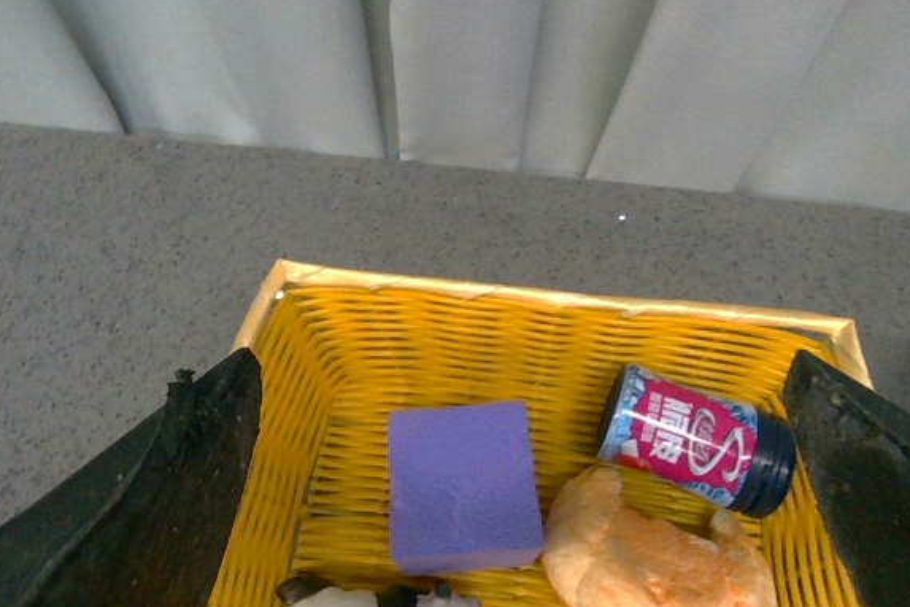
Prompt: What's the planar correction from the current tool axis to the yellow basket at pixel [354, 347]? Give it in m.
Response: Left 0.063 m, down 0.137 m

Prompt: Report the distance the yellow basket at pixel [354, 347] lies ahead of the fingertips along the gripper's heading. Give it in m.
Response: 0.182 m

